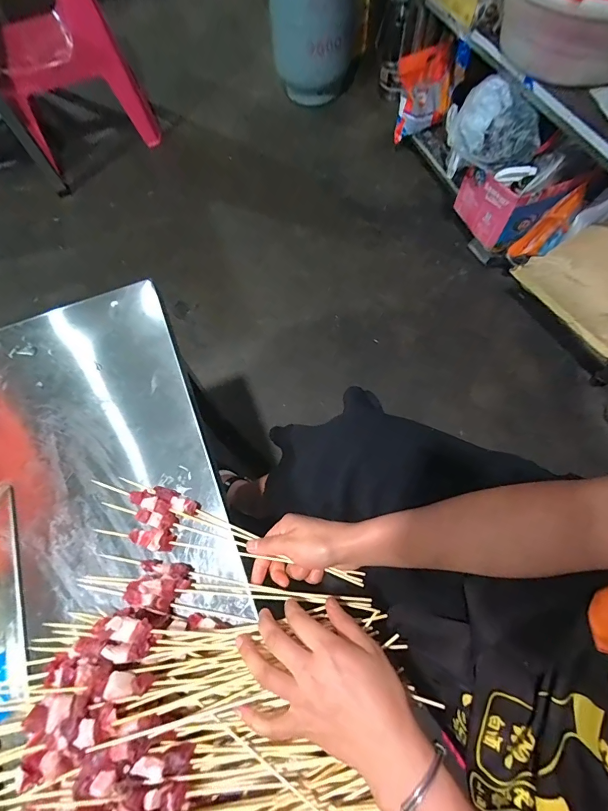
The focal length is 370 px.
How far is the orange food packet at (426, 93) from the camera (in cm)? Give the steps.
Edge pixels: (450, 43), (395, 144)
Real size ≈ 38.2 cm
Apparent size = √((450 − 395)² + (144 − 43)²) = 115 px
Depth = focal length × real size ÷ apparent size = 370 × 38.2 ÷ 115 = 122.9 cm
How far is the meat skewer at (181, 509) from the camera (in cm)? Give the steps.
Edge pixels: (105, 504), (363, 578)
Real size ≈ 29.9 cm
Apparent size = √((363 − 105)² + (578 − 504)²) = 268 px
Depth = focal length × real size ÷ apparent size = 370 × 29.9 ÷ 268 = 41.3 cm
